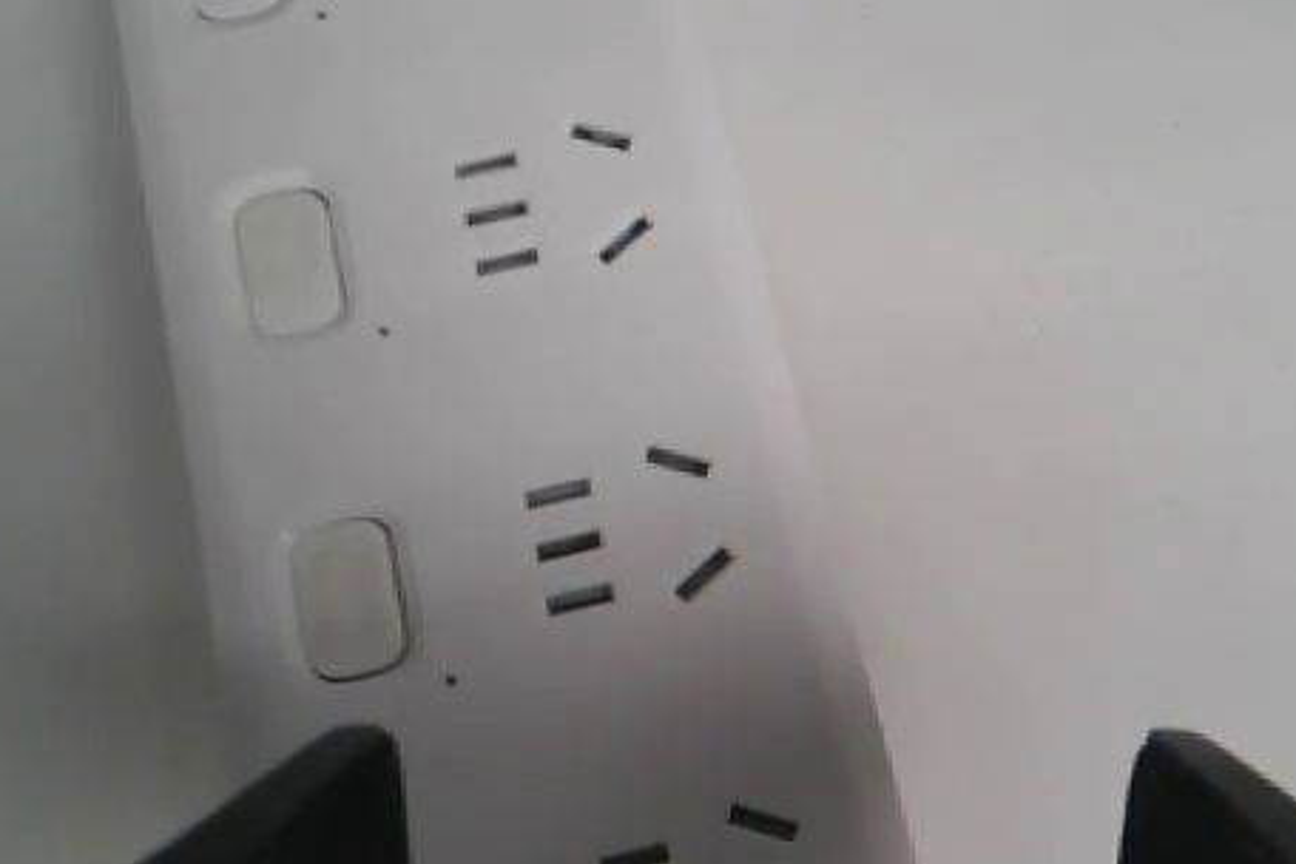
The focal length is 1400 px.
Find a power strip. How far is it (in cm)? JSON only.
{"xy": [493, 413], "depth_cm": 16.5}
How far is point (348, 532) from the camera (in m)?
0.16
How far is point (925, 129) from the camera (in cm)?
20.0
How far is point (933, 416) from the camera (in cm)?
19.1
